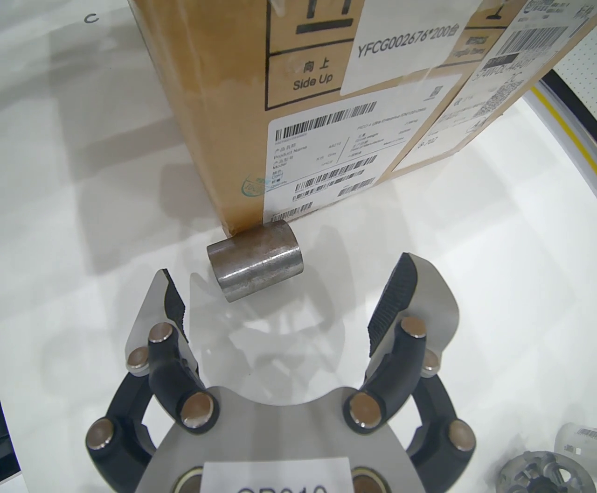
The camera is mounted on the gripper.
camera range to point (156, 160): 18 centimetres.
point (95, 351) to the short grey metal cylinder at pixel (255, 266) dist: 12 centimetres.
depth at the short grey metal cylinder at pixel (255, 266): 14 centimetres.
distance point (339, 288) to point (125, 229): 17 centimetres.
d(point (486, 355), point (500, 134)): 24 centimetres.
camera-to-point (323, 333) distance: 16 centimetres.
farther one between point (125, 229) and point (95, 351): Point (125, 229).
